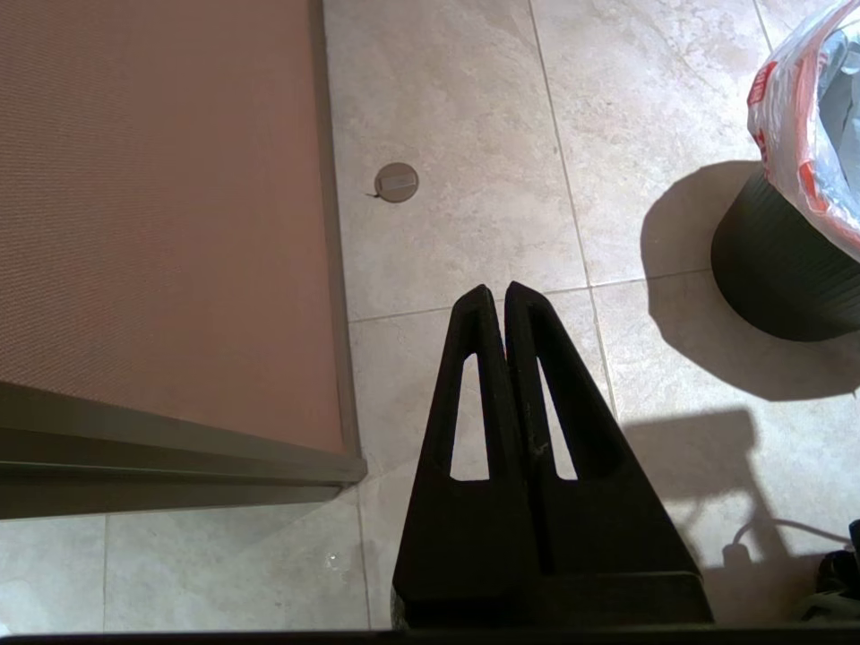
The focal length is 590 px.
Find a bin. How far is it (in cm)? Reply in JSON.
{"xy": [786, 278], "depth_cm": 59.3}
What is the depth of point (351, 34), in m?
0.863
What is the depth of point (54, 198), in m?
0.217
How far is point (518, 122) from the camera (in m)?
0.802
